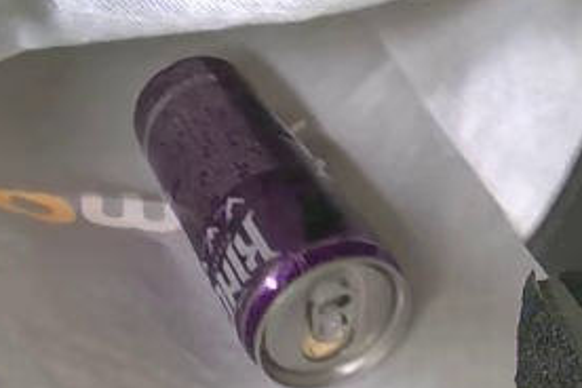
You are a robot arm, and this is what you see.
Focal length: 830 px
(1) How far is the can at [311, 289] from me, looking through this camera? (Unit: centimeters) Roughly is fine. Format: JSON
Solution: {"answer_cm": 25}
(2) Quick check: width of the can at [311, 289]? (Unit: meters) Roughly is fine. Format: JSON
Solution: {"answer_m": 0.05}
